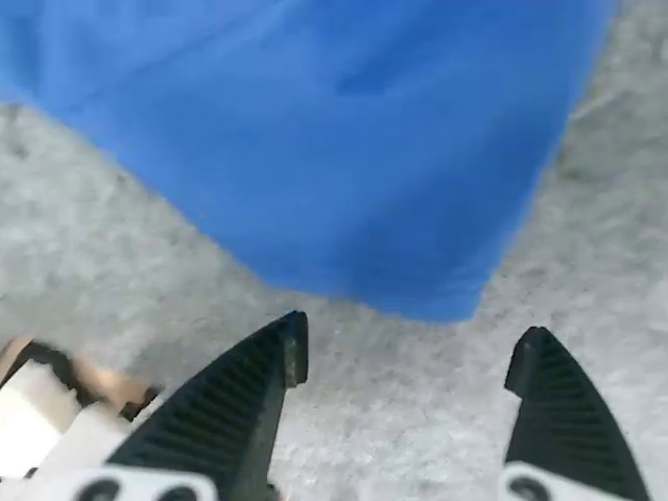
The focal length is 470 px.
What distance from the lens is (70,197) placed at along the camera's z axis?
5.86 inches

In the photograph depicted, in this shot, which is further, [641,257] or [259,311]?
[259,311]

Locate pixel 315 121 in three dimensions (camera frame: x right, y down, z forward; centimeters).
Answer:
(-0.4, -3.3, 12.4)

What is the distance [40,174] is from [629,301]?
18.0cm

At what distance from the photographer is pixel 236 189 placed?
0.138 metres

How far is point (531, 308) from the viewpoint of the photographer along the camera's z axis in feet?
0.475

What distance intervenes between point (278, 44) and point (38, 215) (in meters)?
0.099

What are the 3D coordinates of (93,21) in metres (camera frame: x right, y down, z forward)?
(-0.059, -0.057, 0.119)

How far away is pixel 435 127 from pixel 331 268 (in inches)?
2.09

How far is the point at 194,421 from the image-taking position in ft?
0.296

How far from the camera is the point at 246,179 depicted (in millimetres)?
136

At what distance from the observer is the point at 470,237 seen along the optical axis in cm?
13.5

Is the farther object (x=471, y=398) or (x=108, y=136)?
(x=471, y=398)

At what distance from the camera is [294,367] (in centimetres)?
12.1

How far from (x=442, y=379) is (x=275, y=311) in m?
0.063

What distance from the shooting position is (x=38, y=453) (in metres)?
0.198

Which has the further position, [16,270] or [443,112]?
[16,270]

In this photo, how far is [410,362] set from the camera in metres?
0.164

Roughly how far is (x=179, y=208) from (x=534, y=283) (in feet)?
0.357

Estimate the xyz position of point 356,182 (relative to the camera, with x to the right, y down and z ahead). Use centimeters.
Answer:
(0.8, -1.8, 13.2)

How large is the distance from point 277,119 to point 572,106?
7.3 cm
